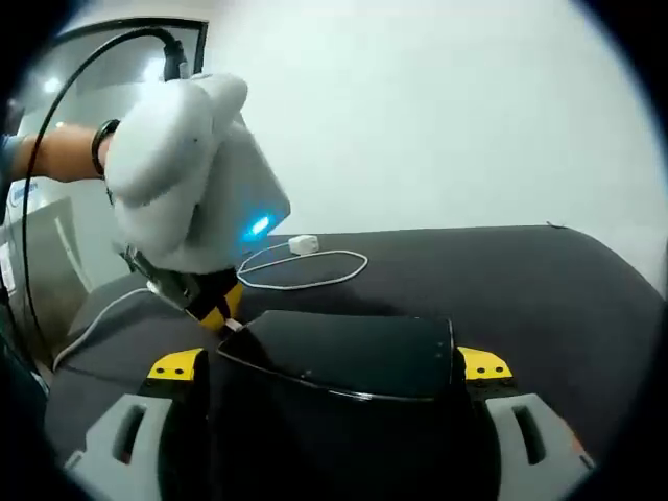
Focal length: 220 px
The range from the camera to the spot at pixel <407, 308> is 17.5 centimeters.
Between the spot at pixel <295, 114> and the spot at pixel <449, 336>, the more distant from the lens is the spot at pixel <295, 114>.
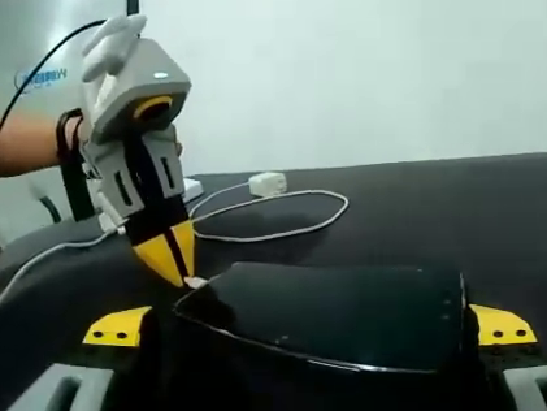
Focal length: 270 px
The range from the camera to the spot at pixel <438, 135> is 39.9 centimeters.
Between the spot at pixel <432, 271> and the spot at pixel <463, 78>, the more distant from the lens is the spot at pixel <463, 78>.
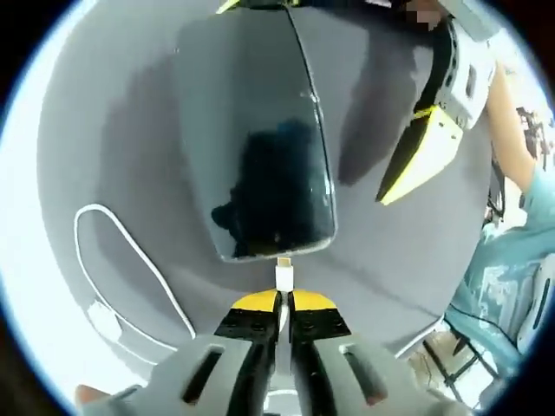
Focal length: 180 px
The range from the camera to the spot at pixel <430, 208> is 11.2 centimeters.
